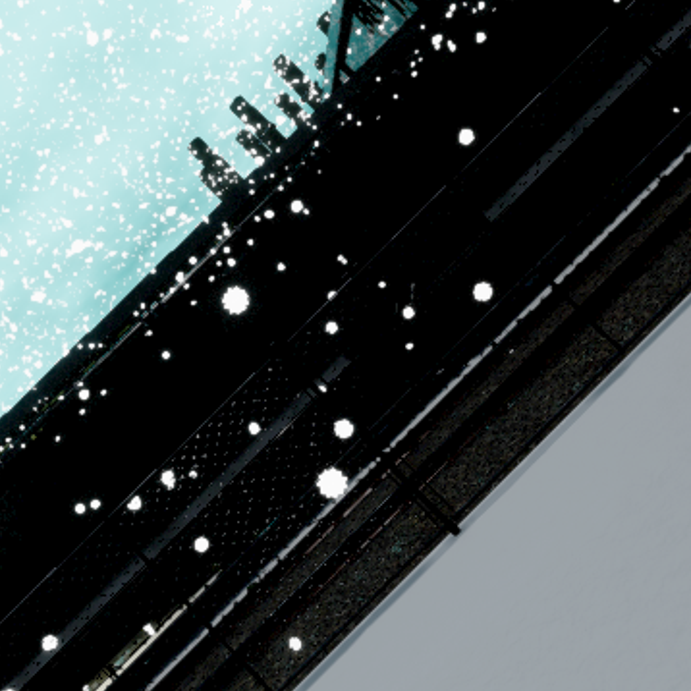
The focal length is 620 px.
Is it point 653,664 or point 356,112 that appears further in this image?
point 356,112

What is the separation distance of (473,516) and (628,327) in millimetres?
2351

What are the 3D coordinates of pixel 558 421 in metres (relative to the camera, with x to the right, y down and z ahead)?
(1.81, 0.69, 5.59)

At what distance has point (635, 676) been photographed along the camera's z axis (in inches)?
108

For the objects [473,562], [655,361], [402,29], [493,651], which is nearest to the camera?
[493,651]

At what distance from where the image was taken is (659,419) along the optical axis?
426 cm

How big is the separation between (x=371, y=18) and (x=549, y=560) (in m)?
36.4

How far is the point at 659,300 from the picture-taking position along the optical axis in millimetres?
6115

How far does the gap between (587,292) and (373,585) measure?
494 centimetres

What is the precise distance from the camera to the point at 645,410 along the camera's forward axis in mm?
4494

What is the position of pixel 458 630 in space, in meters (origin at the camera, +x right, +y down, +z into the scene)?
(0.68, 1.79, 3.85)

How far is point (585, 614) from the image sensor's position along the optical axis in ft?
10.3

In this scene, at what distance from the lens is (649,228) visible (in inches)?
343

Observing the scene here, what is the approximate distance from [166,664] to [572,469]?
8.25 meters

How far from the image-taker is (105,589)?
991 centimetres

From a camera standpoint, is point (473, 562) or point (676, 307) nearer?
point (473, 562)

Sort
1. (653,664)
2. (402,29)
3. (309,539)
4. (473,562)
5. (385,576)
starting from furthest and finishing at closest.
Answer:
1. (402,29)
2. (309,539)
3. (385,576)
4. (473,562)
5. (653,664)

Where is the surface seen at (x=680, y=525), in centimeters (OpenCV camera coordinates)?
(162, 91, 322)

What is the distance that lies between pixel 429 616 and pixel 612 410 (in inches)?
82.0

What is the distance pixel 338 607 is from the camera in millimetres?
5683

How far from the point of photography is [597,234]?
11440mm

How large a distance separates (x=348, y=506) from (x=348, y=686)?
13.5 feet
